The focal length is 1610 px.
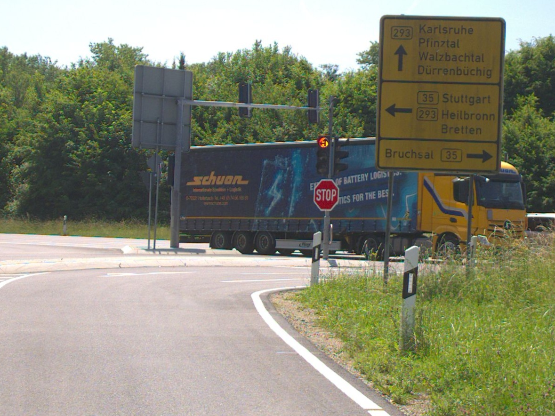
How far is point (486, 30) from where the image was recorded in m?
25.9

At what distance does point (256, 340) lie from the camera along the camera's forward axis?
16.4 metres

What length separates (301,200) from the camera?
57.8 meters

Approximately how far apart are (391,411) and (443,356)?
3287 millimetres

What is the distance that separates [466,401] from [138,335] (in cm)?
540

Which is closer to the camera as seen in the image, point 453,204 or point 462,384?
point 462,384

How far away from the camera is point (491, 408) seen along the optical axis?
1113cm

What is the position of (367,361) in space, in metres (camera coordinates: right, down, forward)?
(0.83, 1.40, 14.89)

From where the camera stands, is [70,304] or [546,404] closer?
[546,404]

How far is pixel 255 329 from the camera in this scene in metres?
17.6

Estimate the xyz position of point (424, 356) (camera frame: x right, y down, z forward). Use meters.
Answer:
(1.31, 1.31, 14.32)

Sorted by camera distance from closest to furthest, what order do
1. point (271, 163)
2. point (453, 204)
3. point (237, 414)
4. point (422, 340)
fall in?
point (237, 414), point (422, 340), point (453, 204), point (271, 163)

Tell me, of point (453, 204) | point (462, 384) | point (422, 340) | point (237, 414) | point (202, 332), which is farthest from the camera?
point (453, 204)

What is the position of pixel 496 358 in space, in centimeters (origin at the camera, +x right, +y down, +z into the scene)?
(178, 121, 1312)

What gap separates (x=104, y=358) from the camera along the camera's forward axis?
14280 millimetres

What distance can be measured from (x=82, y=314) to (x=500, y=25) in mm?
9901

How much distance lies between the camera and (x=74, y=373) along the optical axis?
1297 centimetres

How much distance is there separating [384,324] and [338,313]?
144 inches

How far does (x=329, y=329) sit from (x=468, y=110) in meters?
8.20

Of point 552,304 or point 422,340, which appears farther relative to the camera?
point 552,304

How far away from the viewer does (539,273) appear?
21658mm

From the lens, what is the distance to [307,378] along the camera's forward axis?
42.7 ft

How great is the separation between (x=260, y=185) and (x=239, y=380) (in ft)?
154
